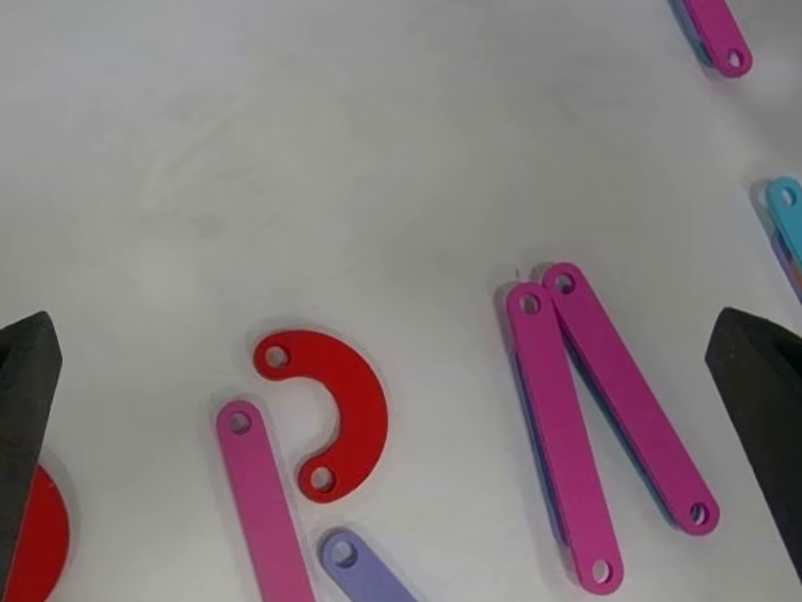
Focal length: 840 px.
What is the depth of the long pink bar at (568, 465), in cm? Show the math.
Physical size ≈ 12.9 cm
Endpoints: (521, 284), (602, 593)
Size in pixels = √((602 - 521)² + (593 - 284)²) = 319 px
Distance = focal length · physical size / size in pixels = 840 · 12.9 / 319 = 34.0 cm
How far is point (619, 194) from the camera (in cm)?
38.4
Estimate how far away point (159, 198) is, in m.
0.334
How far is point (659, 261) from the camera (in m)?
0.382
